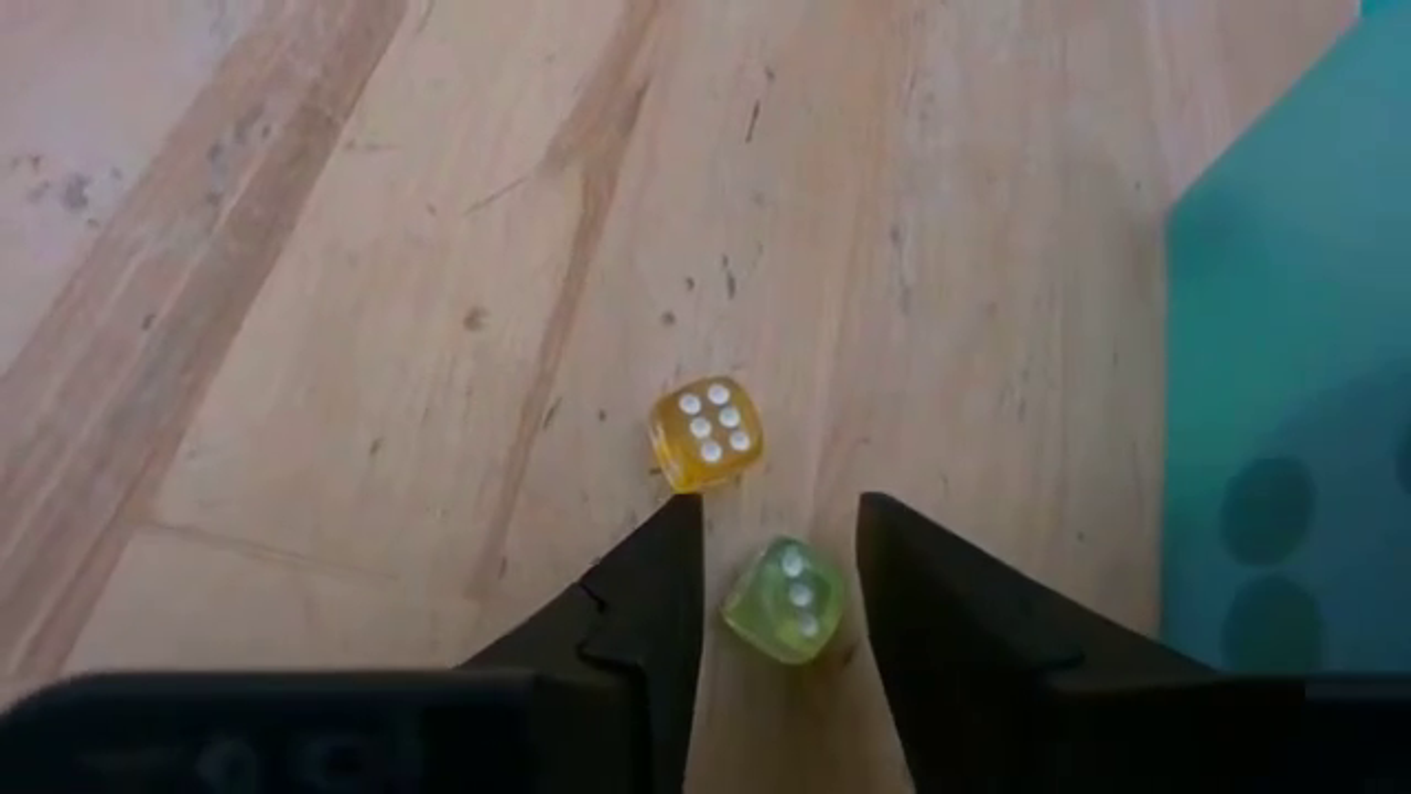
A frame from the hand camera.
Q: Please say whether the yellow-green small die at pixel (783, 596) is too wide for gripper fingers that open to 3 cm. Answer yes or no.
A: No.
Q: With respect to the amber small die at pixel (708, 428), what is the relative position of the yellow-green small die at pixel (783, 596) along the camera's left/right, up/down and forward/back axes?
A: Right 1.0 cm; down 2.3 cm; back 0.5 cm.
